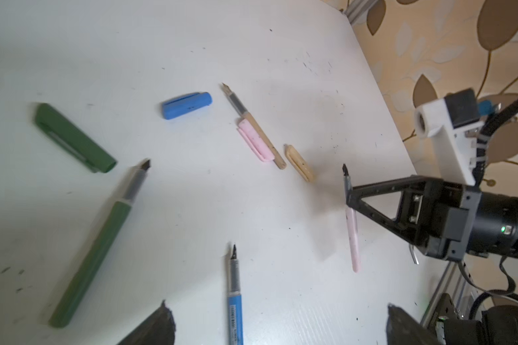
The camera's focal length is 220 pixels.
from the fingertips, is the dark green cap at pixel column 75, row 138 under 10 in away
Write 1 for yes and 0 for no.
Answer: 1
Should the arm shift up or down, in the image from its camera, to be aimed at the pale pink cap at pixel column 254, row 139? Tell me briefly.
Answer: It's up.
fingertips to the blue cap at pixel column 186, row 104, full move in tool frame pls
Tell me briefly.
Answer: Go 3.7 in left, 2.4 in up and 7.2 in forward.
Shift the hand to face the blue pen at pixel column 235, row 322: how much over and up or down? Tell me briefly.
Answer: Correction is 1.5 in left and 3.7 in down.
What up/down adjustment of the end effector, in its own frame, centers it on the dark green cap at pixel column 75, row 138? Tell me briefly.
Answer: Move 1.9 in up.
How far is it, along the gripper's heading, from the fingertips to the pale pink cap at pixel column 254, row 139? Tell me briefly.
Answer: Close to 8.4 in.
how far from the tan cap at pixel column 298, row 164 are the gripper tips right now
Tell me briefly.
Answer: roughly 9.4 in
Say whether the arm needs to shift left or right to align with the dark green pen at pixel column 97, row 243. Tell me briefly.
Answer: The dark green pen at pixel column 97, row 243? left.
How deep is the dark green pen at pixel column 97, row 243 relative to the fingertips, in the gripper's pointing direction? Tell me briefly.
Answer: Around 2.5 in forward.
